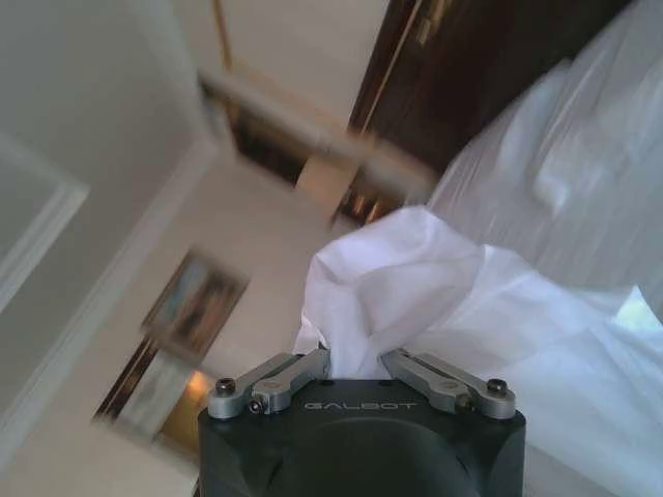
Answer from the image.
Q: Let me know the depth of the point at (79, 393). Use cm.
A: 313.6
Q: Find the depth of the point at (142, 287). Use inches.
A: 136.3
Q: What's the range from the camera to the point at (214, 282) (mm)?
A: 3549
